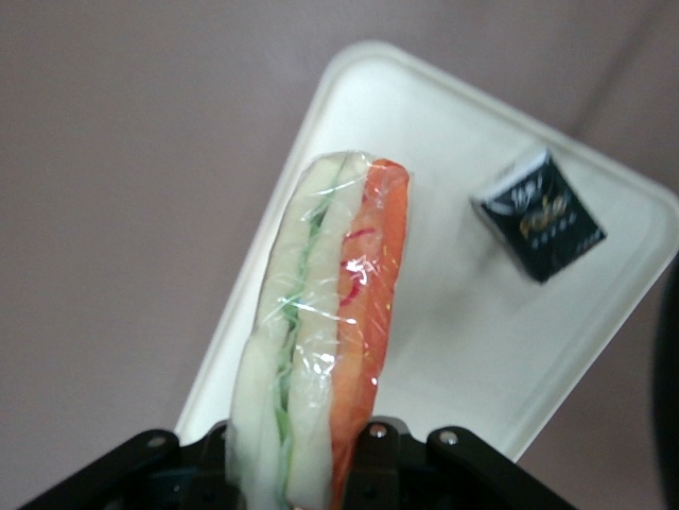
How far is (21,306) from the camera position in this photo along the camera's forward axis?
341 millimetres

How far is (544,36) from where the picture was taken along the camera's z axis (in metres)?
0.254

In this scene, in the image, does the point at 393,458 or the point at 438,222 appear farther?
the point at 438,222

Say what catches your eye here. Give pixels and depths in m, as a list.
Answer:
- small black box (539,214): 0.257 m

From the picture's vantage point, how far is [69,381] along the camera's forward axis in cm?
35.8

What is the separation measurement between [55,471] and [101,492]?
0.410 m

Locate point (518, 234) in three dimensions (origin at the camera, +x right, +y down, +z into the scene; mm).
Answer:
(112, -14, 261)

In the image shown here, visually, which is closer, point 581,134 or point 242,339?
point 581,134

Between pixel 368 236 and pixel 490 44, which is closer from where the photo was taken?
pixel 368 236

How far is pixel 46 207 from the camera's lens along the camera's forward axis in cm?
31.4

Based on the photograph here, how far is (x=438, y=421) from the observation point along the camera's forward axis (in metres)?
0.330

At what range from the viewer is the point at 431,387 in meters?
0.322

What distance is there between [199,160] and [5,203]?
164mm

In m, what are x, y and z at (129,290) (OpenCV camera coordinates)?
(-0.173, 0.028, 0.328)

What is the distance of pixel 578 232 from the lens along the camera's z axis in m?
0.260

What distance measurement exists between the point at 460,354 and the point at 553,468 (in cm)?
13.4

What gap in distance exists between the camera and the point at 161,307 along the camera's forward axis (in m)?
0.330

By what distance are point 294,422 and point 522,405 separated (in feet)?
0.898
